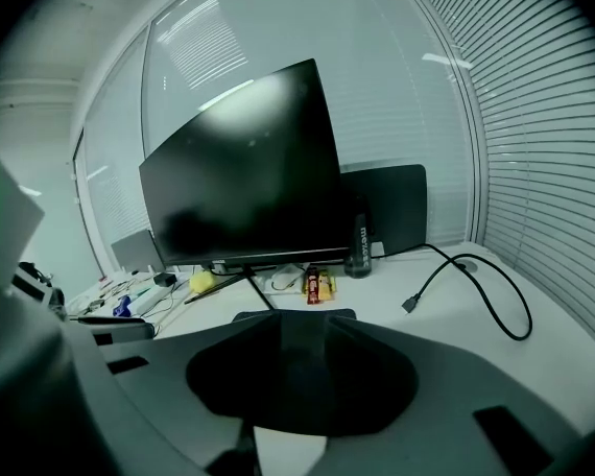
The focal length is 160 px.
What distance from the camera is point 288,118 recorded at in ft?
0.743

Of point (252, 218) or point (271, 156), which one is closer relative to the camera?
point (271, 156)

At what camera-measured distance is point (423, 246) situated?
0.387 meters

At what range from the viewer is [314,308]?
0.992 ft

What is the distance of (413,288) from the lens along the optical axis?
0.277 meters

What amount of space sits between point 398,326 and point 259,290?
30.7cm

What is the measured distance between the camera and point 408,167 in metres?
0.318

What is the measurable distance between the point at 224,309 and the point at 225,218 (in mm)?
222

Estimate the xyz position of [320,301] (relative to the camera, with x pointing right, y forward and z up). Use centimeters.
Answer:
(5.0, 32.0, -13.6)

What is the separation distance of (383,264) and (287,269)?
260mm

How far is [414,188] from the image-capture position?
33.1 centimetres

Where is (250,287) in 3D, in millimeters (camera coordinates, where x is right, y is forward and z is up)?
(-131, 413, -136)

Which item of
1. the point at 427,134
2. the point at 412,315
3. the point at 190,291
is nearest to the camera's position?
the point at 412,315

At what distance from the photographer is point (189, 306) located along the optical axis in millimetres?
383

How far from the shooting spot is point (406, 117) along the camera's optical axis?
0.317 metres

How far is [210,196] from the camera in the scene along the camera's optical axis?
0.318 meters

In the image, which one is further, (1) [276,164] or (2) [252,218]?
(2) [252,218]

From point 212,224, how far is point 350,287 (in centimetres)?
34.8

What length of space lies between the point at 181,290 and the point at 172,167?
1.326 feet

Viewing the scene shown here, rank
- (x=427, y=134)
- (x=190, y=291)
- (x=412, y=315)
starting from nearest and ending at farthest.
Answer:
1. (x=412, y=315)
2. (x=427, y=134)
3. (x=190, y=291)

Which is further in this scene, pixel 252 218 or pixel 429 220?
pixel 429 220

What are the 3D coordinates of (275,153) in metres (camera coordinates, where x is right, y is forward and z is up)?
(-0.039, 0.252, 0.144)

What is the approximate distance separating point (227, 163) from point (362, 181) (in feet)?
1.016
